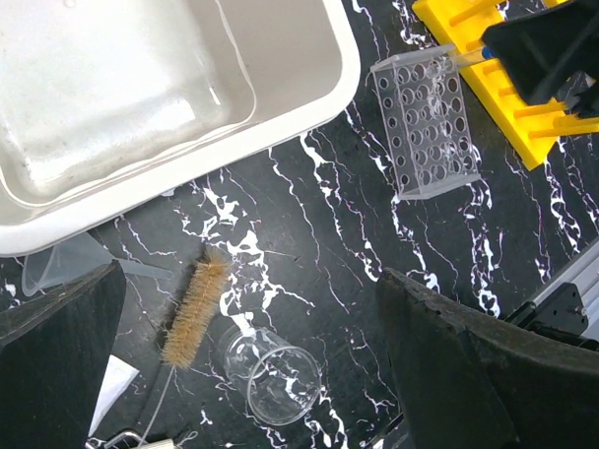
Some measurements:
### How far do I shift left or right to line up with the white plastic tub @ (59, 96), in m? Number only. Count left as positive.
+0.14

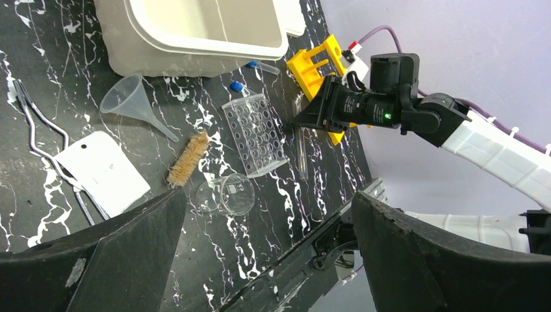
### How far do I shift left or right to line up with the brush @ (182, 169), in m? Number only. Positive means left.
+0.12

